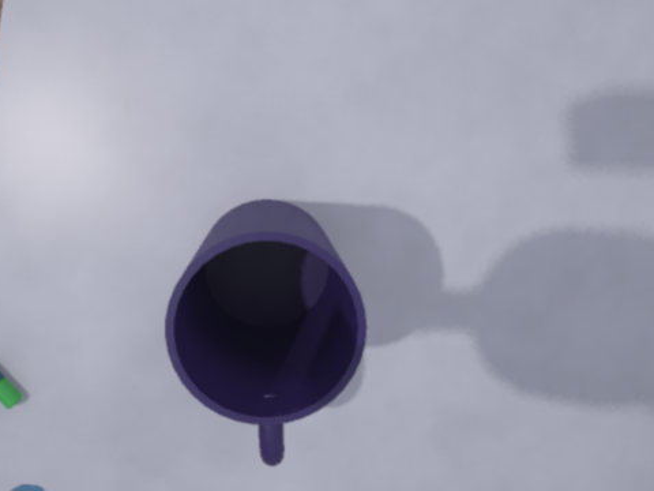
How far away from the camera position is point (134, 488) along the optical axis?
1.052ft

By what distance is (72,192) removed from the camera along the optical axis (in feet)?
0.950

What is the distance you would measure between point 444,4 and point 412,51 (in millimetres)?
27

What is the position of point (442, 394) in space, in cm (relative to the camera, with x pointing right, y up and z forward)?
(6.3, -8.1, 32.8)

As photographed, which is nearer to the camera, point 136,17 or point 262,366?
point 262,366

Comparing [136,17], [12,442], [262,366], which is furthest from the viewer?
[12,442]

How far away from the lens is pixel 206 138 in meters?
0.291

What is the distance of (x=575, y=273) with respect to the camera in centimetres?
32.3

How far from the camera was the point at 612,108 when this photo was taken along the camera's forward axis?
30.9 cm

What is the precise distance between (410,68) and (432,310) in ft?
0.408

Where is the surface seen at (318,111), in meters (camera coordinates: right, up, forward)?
(-0.005, 0.067, 0.295)

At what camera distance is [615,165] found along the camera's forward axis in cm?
31.4

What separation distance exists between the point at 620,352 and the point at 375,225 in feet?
0.505

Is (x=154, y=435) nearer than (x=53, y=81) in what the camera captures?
No

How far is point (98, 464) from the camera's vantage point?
31.6 cm

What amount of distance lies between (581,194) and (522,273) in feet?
0.165

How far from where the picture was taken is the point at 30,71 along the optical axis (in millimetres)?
278
